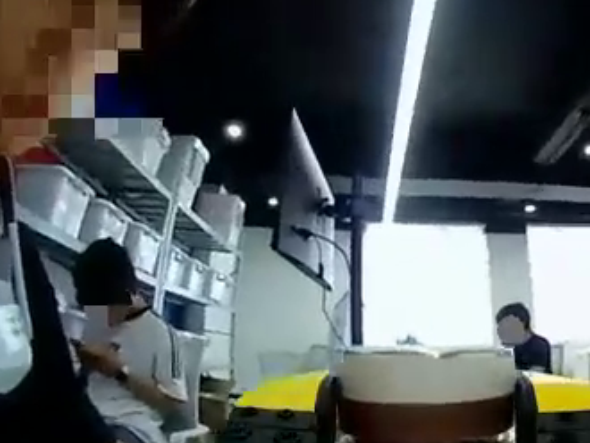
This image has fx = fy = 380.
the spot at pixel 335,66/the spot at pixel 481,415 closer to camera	spot at pixel 481,415
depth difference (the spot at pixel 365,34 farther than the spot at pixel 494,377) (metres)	2.24
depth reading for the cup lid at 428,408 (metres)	0.09
